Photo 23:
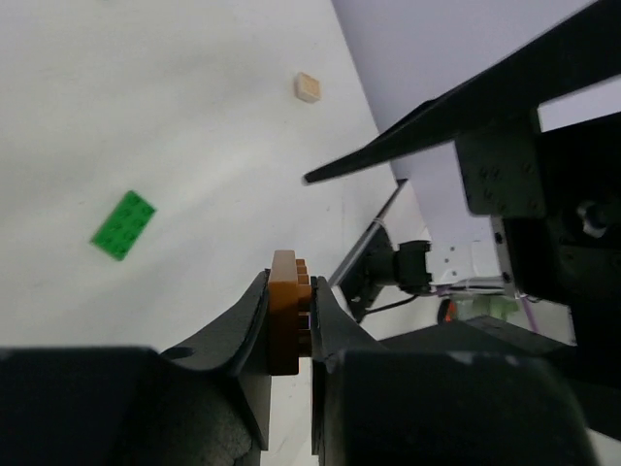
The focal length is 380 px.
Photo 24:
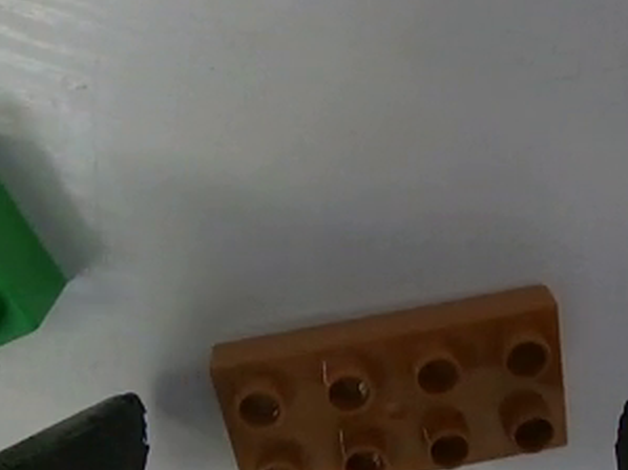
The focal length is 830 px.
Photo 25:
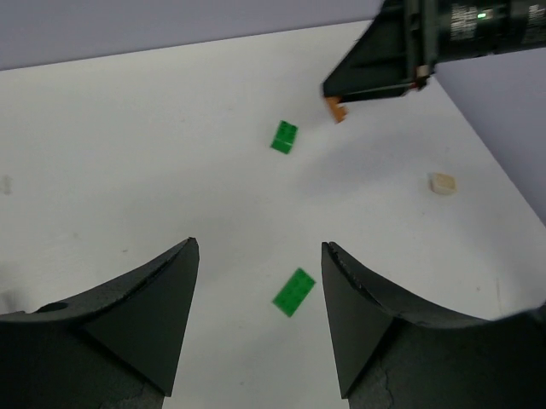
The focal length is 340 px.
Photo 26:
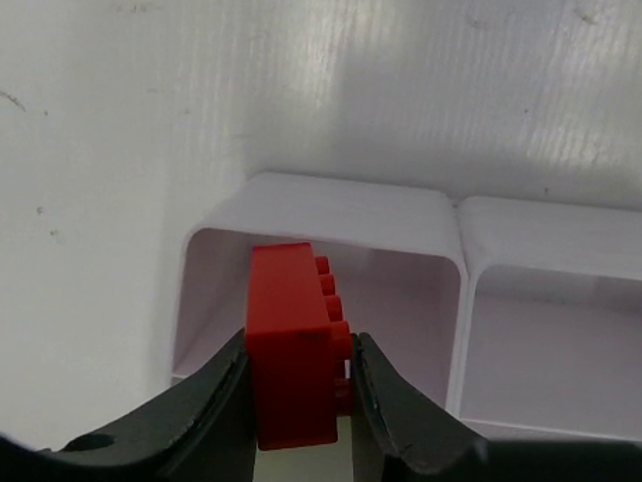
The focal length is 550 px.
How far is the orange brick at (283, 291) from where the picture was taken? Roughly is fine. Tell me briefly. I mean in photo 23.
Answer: Estimated at 5 inches.
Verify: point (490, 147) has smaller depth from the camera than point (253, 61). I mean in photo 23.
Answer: Yes
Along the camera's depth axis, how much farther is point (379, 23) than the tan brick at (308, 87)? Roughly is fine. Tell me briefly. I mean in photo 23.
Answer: 5 inches more distance.
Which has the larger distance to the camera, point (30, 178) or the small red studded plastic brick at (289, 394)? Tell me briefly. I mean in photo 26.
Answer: My answer is point (30, 178).
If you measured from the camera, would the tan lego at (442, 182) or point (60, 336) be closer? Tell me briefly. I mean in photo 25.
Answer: Point (60, 336) is closer.
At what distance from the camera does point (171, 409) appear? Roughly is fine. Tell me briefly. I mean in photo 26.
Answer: It's 4 inches away.
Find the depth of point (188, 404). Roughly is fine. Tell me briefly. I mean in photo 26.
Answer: I'd say 4 inches.
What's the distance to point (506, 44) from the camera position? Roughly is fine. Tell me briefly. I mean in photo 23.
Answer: About 25 inches from the camera.
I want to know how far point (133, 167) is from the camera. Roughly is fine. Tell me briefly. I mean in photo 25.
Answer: Looks like 18 inches.
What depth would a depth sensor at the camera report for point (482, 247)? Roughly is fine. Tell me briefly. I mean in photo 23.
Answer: 21 inches.
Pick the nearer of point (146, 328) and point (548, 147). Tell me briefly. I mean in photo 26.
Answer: Pretty sure it's point (548, 147).
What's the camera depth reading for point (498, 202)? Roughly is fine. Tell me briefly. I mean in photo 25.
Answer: 27 inches.
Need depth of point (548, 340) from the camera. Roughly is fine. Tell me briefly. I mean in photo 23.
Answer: Its depth is about 6 inches.
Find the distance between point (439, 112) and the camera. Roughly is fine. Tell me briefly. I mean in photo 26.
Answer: 9 inches from the camera.
